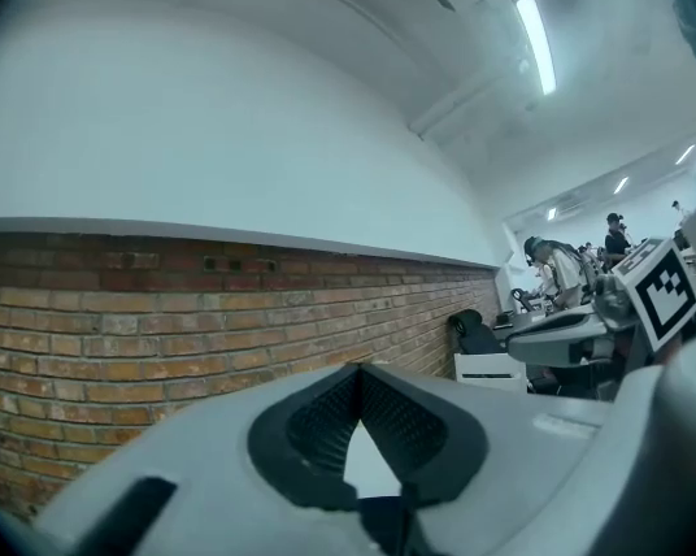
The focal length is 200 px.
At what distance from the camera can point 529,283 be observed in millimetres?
2998

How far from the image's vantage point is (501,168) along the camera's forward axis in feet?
7.605

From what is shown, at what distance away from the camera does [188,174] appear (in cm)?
40.2

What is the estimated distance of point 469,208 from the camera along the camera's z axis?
6.678 feet

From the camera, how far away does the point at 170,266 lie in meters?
0.452

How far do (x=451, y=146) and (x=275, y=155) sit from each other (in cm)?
267.3

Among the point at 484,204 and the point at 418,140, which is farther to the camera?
the point at 484,204

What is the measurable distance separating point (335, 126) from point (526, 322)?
2258mm

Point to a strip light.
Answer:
(535, 42)

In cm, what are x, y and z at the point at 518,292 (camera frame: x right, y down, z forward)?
(236.9, 23.1, 220.3)

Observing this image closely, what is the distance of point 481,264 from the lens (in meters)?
1.753

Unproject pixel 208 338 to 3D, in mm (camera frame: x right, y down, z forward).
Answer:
(-390, 172, 477)

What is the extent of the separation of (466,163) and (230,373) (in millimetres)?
3663

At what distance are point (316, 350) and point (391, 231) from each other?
0.598 meters

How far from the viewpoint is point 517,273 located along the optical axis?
2.922 meters

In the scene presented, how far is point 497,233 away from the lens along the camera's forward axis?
8.113ft

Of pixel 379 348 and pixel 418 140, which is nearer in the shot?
pixel 379 348

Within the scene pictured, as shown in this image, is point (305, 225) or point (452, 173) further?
point (452, 173)
